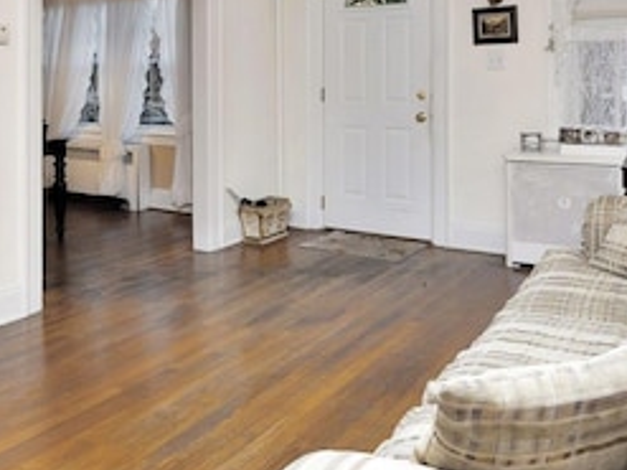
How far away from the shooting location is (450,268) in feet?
14.2

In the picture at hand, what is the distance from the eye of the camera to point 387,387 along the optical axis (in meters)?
2.70

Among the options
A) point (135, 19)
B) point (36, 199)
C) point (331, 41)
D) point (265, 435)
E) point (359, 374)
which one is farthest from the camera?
point (135, 19)

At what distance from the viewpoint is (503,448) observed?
900mm

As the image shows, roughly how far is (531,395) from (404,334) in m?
2.37

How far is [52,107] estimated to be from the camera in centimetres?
703

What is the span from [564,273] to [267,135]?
123 inches

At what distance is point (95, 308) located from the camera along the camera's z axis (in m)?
3.59

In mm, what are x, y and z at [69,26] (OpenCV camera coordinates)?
(-2424, -2077, 6776)

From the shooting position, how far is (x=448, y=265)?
14.4ft

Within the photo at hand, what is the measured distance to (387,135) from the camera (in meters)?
4.98

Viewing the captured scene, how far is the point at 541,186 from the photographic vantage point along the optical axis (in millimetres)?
4134

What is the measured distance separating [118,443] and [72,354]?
0.82 meters

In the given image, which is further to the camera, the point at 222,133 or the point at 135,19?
the point at 135,19

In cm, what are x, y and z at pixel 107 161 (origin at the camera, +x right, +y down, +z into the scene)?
(-191, -71, 654)

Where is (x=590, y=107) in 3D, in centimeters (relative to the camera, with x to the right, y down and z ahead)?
(165, -77, 419)

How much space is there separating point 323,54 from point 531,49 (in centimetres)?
151

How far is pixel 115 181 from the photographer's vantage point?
6.55 m

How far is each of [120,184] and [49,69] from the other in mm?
1537

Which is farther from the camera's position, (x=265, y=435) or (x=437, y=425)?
(x=265, y=435)

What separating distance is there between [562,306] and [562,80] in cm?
254

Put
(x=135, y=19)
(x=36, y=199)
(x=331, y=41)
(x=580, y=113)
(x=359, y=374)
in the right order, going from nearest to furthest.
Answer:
(x=359, y=374) → (x=36, y=199) → (x=580, y=113) → (x=331, y=41) → (x=135, y=19)

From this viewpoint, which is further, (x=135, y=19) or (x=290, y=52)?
(x=135, y=19)
